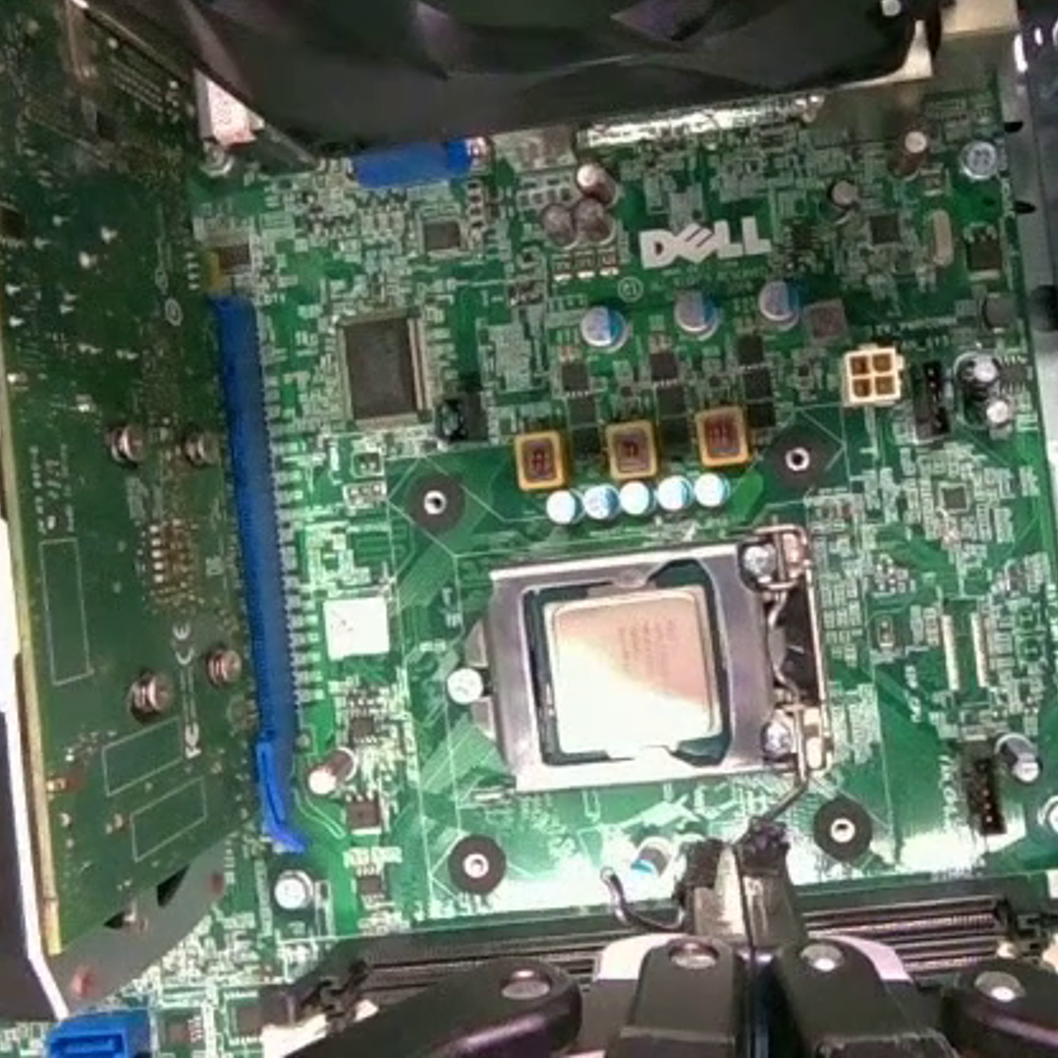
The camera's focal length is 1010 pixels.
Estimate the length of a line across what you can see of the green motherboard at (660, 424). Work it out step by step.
True span ≈ 17.8 cm
Edge pixels: (10, 510), (1033, 375)
Apparent span = √((1033 - 10)² + (510 - 375)²) = 1032 px
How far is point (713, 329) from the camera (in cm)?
20.5
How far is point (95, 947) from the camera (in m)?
0.150
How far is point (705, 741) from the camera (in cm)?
20.1
